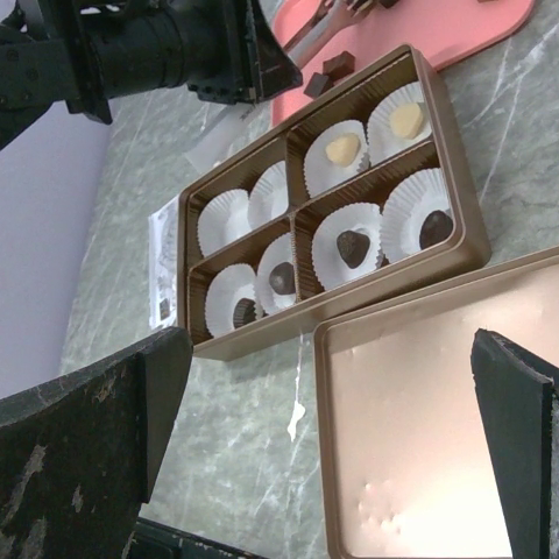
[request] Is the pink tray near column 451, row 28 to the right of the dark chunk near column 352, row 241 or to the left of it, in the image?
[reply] right
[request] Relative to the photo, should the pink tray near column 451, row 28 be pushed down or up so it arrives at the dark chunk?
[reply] down
